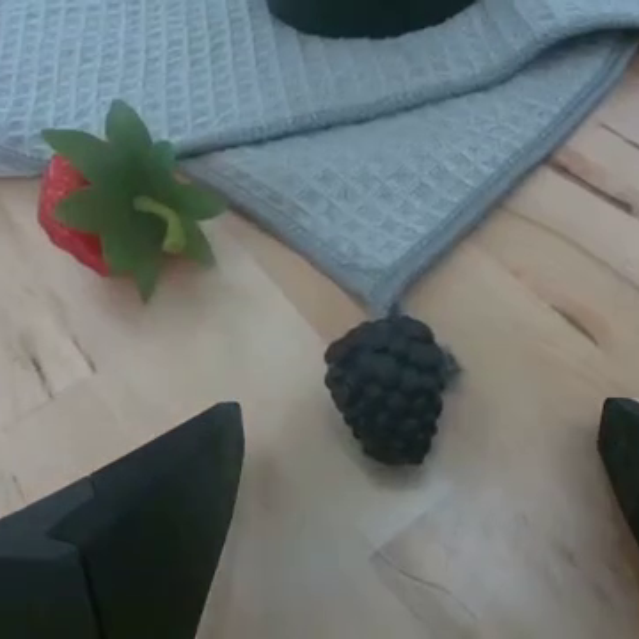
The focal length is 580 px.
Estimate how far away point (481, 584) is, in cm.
9.8
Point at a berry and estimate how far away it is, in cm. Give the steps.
Position in the image: (389, 362)
Opposite edges: (358, 327), (430, 443)
Size in pixels = sqrt((430 - 358)**2 + (443 - 327)**2) = 137 px
True size ~ 2.5 cm
Depth = focal length * true size / size in pixels = 580 * 2.5 / 137 = 10.6 cm
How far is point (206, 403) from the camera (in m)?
0.122
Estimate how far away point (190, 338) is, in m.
0.132
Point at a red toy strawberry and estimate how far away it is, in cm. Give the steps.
Position in the image: (121, 212)
Opposite edges: (66, 251), (173, 154)
Size in pixels = sqrt((173 - 66)**2 + (251 - 154)**2) = 144 px
True size ~ 3.2 cm
Depth = focal length * true size / size in pixels = 580 * 3.2 / 144 = 12.9 cm
